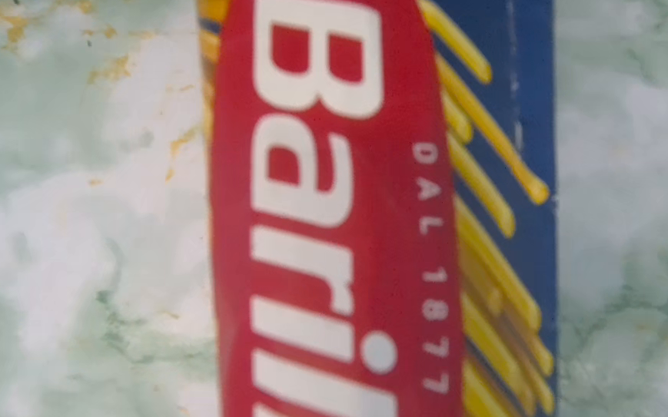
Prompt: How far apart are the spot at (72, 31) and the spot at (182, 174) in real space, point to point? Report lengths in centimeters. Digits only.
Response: 5.4

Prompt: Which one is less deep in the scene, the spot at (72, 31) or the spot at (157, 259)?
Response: spot at (157, 259)

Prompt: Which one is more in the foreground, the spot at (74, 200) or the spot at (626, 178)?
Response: spot at (626, 178)

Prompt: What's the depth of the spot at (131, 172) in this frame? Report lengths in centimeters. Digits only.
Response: 13.8

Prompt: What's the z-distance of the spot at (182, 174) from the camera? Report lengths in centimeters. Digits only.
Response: 13.4

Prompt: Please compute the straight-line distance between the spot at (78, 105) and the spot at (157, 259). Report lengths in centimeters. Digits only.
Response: 4.8

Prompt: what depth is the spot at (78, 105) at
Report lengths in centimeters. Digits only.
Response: 14.6

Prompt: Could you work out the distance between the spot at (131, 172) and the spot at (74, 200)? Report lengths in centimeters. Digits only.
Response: 1.7

